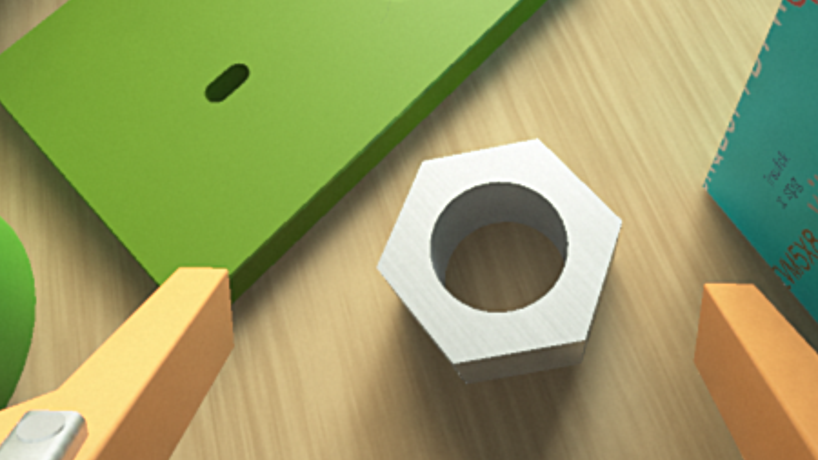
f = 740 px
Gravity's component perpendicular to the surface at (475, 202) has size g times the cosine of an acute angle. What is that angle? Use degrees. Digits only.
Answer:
90
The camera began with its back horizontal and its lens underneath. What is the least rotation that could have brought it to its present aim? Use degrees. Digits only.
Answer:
24
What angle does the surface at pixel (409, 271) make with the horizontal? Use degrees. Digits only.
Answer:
0
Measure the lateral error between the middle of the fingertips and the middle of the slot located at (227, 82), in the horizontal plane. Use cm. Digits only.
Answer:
8
